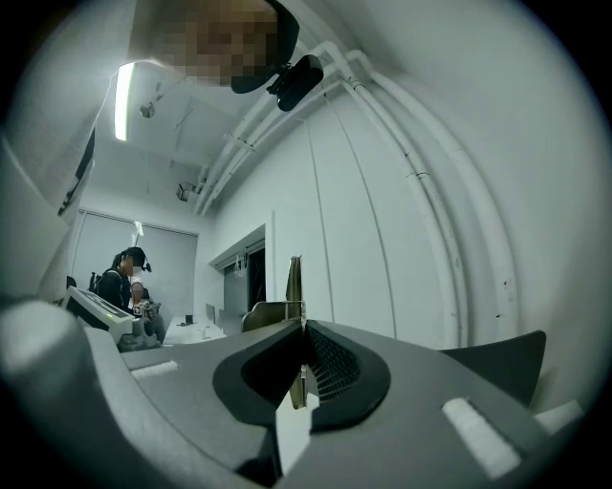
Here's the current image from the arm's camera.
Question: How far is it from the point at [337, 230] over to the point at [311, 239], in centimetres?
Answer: approx. 17.8 cm

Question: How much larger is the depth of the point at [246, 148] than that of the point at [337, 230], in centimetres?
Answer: approx. 59.4 cm

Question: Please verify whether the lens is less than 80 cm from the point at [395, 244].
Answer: yes

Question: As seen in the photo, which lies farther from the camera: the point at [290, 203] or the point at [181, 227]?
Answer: the point at [181, 227]

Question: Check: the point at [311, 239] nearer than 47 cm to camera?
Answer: no

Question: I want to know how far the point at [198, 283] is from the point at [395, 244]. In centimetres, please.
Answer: approx. 294.3 cm

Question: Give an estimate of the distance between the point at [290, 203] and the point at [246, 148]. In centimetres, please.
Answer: approx. 97.6 cm

